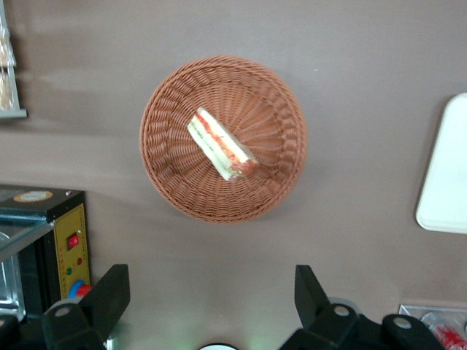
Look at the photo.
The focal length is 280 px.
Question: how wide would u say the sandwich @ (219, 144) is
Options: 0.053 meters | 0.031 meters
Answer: 0.053 meters

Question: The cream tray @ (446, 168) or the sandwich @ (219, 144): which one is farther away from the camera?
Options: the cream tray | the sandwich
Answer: the cream tray

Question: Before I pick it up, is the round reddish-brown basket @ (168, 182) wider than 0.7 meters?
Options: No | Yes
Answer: No

